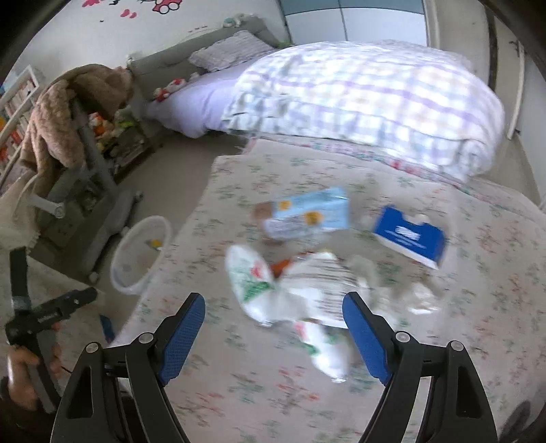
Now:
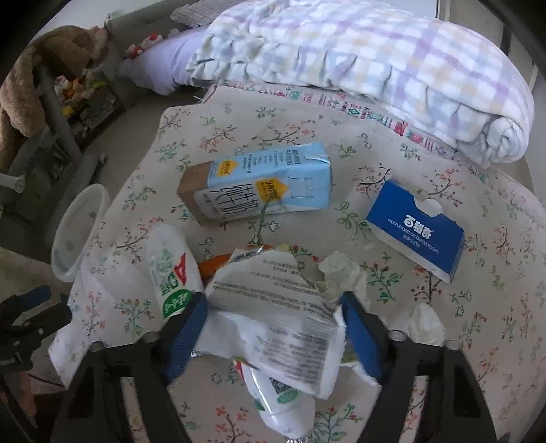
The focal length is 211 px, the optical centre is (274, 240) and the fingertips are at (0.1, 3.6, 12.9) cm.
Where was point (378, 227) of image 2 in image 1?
[382, 237]
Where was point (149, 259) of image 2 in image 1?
[228, 267]
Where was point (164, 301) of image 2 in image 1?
[245, 292]
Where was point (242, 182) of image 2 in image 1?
[295, 214]
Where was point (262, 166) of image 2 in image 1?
[306, 203]
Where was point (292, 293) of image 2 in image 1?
[336, 273]
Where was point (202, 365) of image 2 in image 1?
[269, 336]
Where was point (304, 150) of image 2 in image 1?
[330, 192]
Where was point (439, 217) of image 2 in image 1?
[425, 225]
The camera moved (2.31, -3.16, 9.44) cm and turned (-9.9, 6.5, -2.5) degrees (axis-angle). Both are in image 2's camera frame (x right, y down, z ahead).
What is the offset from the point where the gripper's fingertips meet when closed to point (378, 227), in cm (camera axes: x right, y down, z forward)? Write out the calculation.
Match in image 1: (382, 237)
Lens distortion: too large to triangulate
Depth by eye: about 15.5 cm
Right of the camera: about 8.4 cm
Down from the camera: about -1.0 cm
From the fingertips = (right, down, depth) - fingertips = (8.4, -1.0, 15.5) - (0.1, 3.6, 12.9) = (8.3, -4.6, 2.6) cm
Would the fingertips close on that exact spot? no
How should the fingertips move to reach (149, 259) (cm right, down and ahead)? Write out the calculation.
Match in image 1: (228, 267)
Lens distortion: too large to triangulate
Depth by eye: about 16.4 cm
Right of the camera: about -11.2 cm
Down from the camera: about 1.7 cm
From the fingertips = (right, down, depth) - fingertips = (-11.2, 1.7, 16.4) - (0.1, 3.6, 12.9) = (-11.3, -1.9, 3.5) cm
Would the fingertips close on that exact spot? no
